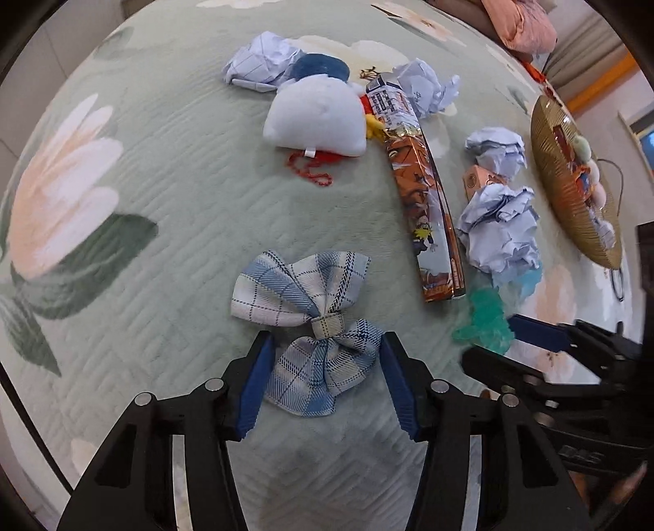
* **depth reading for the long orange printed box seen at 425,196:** 133 millimeters.
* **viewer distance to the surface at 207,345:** 111 millimeters.
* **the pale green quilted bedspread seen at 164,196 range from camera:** 120 millimeters.
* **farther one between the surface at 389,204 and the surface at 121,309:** The surface at 389,204.
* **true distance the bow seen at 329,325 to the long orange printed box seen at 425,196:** 91 millimeters.
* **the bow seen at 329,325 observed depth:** 117 millimeters.
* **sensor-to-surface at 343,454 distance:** 114 millimeters.
